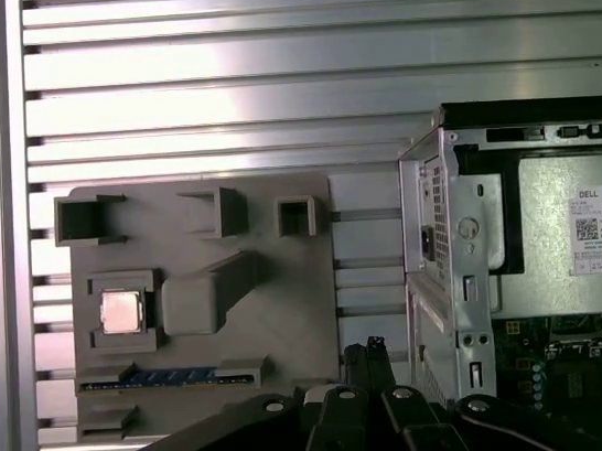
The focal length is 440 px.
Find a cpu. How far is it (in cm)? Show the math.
Location: (122, 311)
Opposite edges: (120, 291), (123, 333)
Apparent size = √((123 - 120)² + (333 - 291)²) = 42 px
Real size ≈ 3.4 cm
Depth = focal length × real size / apparent size = 440 × 3.4 / 42 = 35.6 cm
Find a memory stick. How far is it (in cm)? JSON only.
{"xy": [170, 376], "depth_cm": 34.4}
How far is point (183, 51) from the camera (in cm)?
37.4
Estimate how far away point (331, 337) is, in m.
0.36
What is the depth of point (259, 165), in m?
0.37
